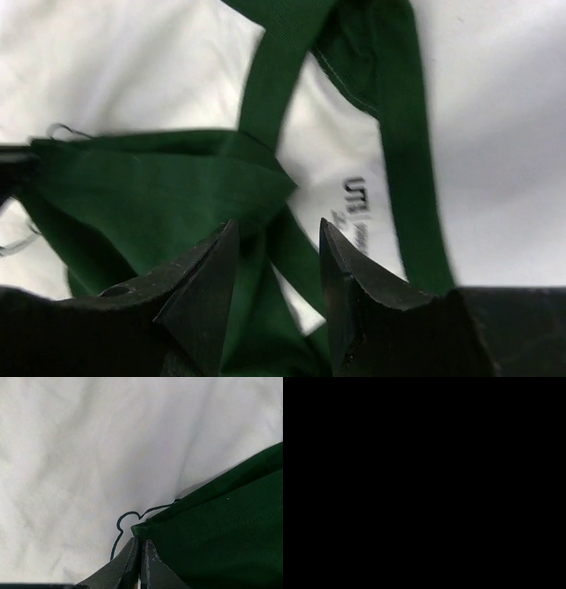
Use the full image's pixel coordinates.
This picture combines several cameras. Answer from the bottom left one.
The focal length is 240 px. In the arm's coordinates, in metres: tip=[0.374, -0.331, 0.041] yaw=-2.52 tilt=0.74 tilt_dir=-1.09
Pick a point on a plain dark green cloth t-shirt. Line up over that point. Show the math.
Plain dark green cloth t-shirt: at (252, 526)
Where the gripper would land: (139, 536)
Offset right in the image: about 0.071 m
Offset up in the image: about 0.010 m
Image right, in the arm's axes = (cos(yaw), sin(yaw)) = (cos(-2.52), sin(-2.52)) = (-0.813, -0.582)
Image up, in the arm's axes = (-sin(yaw), cos(yaw)) = (0.582, -0.813)
Move = offset right * image right + offset up * image up = 0.071 * (-0.813, -0.582) + 0.010 * (0.582, -0.813) = (-0.052, -0.049) m
New position = tip + move = (0.374, -0.331) + (-0.052, -0.049) = (0.322, -0.380) m
Length of the move = sqrt((-0.052)^2 + (-0.049)^2) = 0.071 m
Lined up before moving (within 0.02 m)? 0.071 >= 0.02, so no
